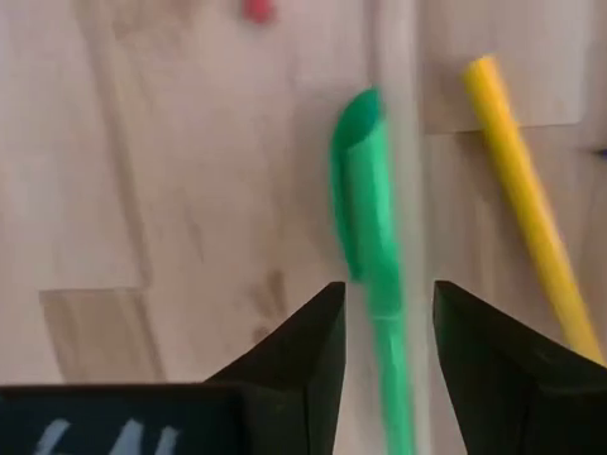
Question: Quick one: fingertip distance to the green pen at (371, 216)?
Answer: 2.3 centimeters

